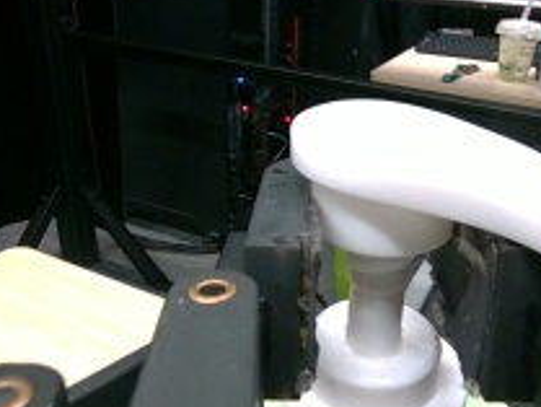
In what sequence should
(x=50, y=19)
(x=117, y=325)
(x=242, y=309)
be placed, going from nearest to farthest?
(x=242, y=309) → (x=117, y=325) → (x=50, y=19)

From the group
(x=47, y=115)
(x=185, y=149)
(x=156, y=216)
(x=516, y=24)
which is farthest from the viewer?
(x=156, y=216)

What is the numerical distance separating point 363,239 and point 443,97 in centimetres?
106.3

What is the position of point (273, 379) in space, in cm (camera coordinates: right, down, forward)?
(0.1, 2.5, 8.2)

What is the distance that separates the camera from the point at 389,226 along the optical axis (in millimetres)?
83

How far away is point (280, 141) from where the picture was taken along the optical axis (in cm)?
226.4

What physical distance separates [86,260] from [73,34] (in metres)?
0.734

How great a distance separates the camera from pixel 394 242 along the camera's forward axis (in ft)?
0.276

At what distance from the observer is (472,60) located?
1383 millimetres

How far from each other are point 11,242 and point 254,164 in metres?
0.855

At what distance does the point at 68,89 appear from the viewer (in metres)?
1.612

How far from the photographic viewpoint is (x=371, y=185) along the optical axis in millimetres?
78

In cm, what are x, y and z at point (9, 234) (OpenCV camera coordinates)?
(-81.4, 9.4, 186.7)

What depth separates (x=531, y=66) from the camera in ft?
4.329

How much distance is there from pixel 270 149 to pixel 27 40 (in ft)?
3.190

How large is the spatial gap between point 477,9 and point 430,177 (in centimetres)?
158.3

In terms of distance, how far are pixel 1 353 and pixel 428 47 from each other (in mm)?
1236

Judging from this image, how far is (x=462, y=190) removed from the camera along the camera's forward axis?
74 mm

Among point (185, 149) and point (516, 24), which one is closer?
point (516, 24)

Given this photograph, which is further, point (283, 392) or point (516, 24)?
point (516, 24)

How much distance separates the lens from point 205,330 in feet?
0.212

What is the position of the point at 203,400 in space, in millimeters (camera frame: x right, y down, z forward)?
(-6, 18, 55)

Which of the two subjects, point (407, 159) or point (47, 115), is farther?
point (47, 115)
